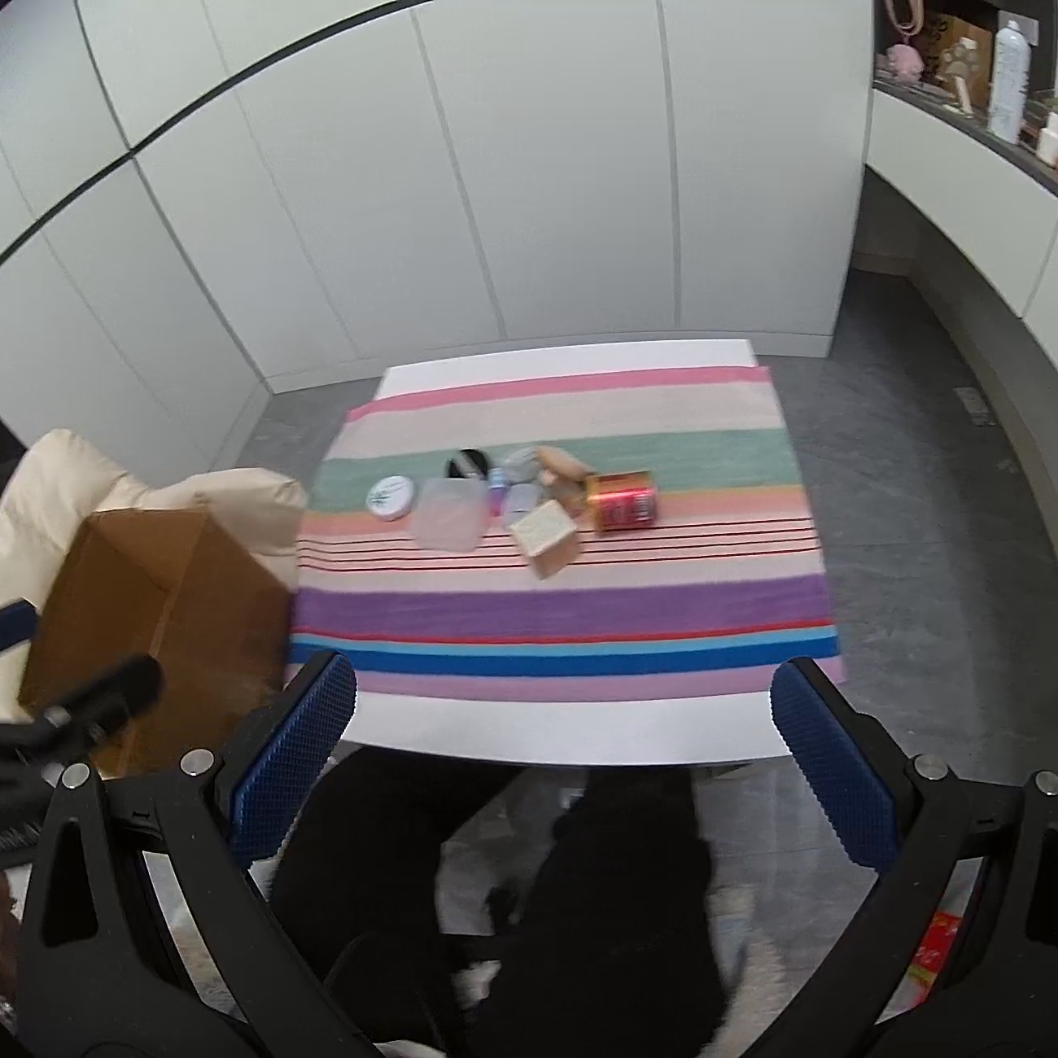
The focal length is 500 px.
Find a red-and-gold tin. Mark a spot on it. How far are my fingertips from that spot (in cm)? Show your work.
Where the fingertips would meet: at (562, 655), depth ~ 12.9 cm
Red-and-gold tin: at (622, 501), depth ~ 48.3 cm
Forward = object depth - fingertip depth = 48.3 - 12.9 = 35.4 cm
Right of the fingertips ~ 6.1 cm
Down from the fingertips ~ -5.1 cm
Distance = sqrt(forward**2 + right**2 + down**2) = sqrt(35.4**2 + 6.1**2 + (-5.1)**2) = 36.3 cm
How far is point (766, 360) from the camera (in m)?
1.250
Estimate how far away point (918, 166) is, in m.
0.545
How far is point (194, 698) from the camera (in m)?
0.359
